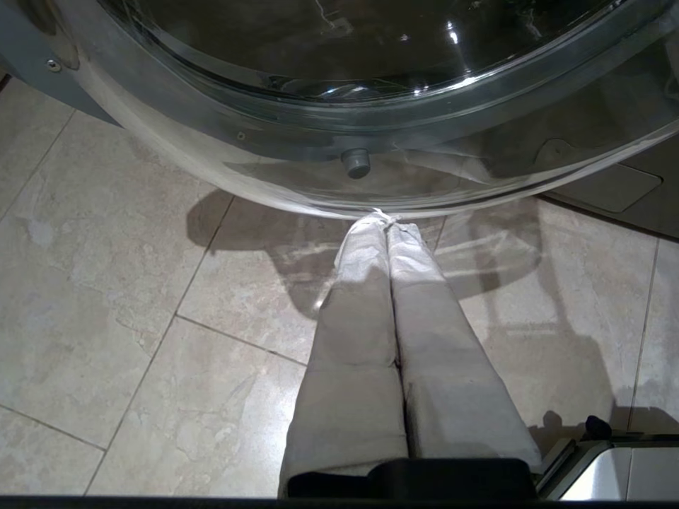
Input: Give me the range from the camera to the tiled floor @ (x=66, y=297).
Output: It's 27.5 in away.
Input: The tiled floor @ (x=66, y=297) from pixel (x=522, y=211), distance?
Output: Estimated: 28.7 in.
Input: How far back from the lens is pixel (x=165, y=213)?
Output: The camera is 29.3 in from pixel (x=165, y=213).
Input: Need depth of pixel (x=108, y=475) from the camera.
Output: Estimated at 24.1 in.
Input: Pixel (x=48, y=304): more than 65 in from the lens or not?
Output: no
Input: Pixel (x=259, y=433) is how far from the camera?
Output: Close to 24.8 in.
